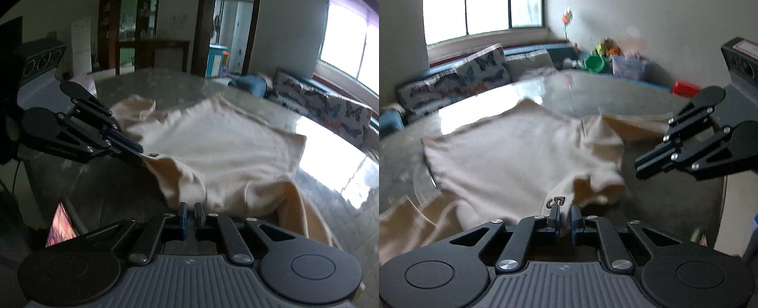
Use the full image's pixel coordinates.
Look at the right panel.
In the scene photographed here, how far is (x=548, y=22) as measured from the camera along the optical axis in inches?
105.42

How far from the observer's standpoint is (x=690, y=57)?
156.9cm

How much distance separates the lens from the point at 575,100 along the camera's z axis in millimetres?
501

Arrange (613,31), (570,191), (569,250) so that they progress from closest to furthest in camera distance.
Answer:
(569,250) < (570,191) < (613,31)

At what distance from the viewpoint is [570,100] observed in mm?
507

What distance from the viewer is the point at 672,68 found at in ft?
5.823

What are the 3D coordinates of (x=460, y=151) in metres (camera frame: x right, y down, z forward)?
(-0.197, -0.006, 0.314)

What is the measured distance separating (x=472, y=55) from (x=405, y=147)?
2064 millimetres

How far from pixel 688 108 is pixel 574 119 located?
240mm

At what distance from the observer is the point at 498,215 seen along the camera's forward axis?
0.182 m

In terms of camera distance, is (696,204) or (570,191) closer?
(570,191)

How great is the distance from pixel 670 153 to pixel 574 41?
2908 mm

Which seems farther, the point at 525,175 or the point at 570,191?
the point at 525,175

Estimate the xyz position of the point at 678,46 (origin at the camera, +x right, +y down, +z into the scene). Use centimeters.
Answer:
(119.3, -116.8, 160.3)

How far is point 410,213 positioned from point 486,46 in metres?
2.736

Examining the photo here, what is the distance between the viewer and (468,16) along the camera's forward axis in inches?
74.89

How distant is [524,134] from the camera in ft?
1.181
